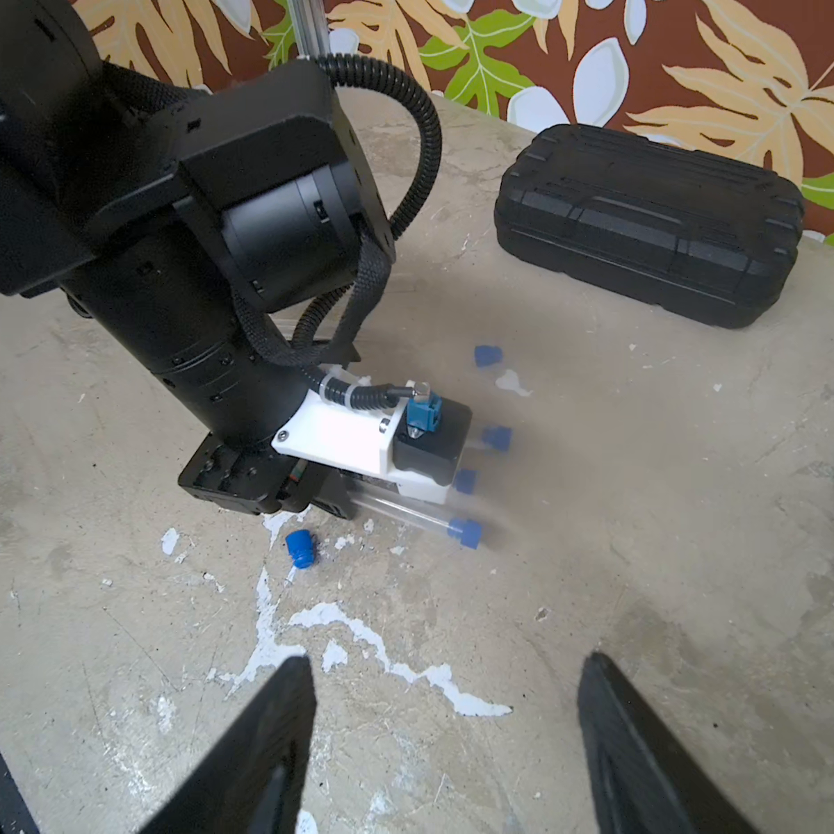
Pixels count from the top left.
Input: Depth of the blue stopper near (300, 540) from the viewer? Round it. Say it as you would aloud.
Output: Thirty-one centimetres.
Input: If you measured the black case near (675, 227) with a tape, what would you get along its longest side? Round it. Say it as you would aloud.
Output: Twenty-four centimetres.
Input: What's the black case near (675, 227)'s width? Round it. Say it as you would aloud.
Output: Fourteen centimetres.
